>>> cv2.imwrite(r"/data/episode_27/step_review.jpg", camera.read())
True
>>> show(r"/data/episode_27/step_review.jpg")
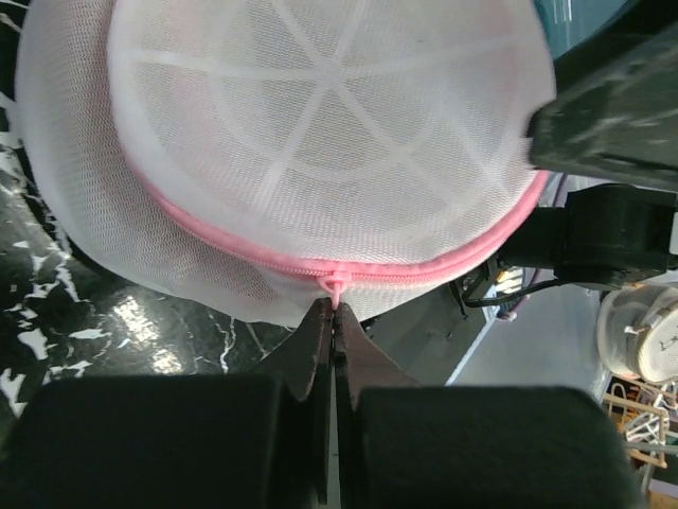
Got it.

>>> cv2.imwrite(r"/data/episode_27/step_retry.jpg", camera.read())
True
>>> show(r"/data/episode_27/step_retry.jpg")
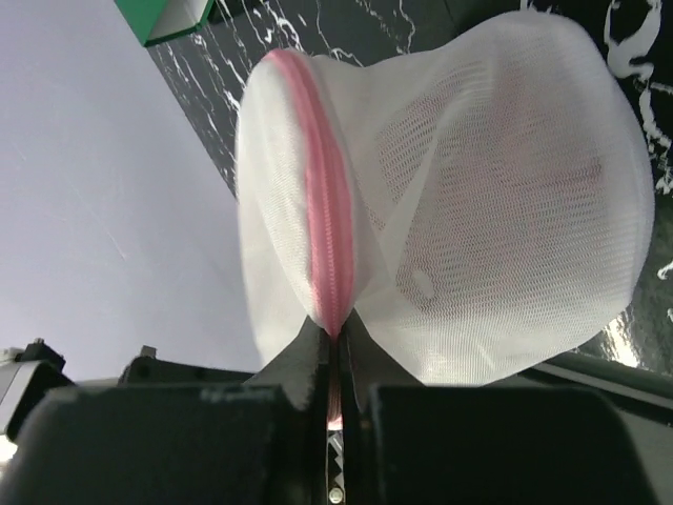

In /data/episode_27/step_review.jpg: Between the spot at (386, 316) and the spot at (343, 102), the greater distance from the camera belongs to the spot at (386, 316).
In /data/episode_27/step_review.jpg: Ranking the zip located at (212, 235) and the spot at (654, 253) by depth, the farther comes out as the spot at (654, 253).
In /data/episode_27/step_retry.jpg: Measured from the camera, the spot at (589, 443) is 3.1 cm away.
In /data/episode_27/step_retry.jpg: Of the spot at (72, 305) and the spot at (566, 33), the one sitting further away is the spot at (72, 305).
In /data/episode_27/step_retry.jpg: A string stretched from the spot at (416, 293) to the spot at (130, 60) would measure 74.1 cm.
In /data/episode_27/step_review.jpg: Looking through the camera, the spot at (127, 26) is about 13.8 cm away.
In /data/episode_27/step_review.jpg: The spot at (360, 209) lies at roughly 13.8 cm from the camera.
